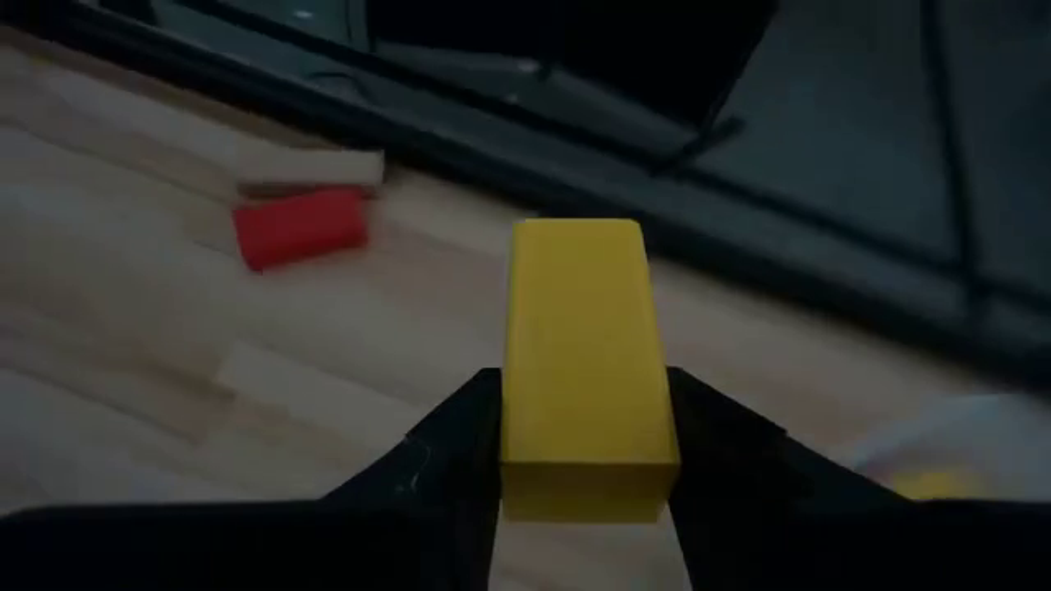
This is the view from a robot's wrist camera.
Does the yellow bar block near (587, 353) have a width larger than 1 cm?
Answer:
yes
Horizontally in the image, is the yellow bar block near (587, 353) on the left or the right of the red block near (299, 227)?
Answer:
right
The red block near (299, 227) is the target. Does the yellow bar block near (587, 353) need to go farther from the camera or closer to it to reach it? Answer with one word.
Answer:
farther
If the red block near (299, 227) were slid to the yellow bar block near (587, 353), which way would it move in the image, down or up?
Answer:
down
